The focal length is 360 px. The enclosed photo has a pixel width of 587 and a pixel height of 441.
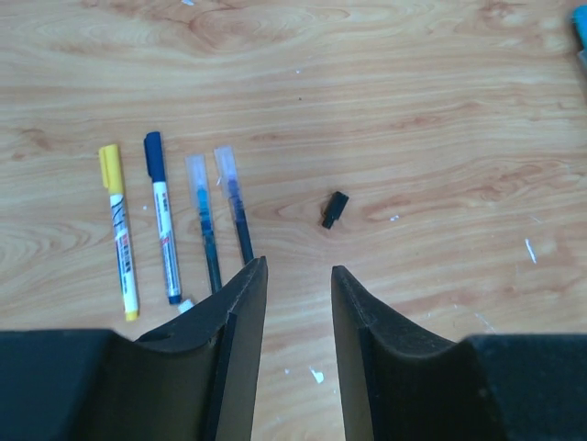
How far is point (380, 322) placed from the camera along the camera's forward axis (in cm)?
8.4

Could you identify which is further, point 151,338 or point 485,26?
point 485,26

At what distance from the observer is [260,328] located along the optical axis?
0.13m

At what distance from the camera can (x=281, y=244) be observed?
1.040ft

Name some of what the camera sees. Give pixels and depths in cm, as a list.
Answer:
- black pen cap [335, 209]: 31.7 cm
- wooden table [413, 92]: 35.4 cm

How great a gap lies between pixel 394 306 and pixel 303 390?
11.2 centimetres

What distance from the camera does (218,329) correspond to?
7.9 cm

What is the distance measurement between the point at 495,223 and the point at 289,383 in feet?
0.84

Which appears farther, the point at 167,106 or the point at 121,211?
the point at 167,106

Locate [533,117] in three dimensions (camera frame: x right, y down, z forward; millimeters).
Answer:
(252, -115, 381)

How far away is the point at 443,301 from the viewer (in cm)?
34.4

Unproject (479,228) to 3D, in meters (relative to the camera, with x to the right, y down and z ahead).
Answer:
(0.181, 0.004, 0.358)

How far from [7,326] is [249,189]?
0.703ft

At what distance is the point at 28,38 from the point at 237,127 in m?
0.18

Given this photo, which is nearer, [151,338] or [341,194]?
[151,338]

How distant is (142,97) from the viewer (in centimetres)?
30.2

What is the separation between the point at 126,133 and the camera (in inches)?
11.71

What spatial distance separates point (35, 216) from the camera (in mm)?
279
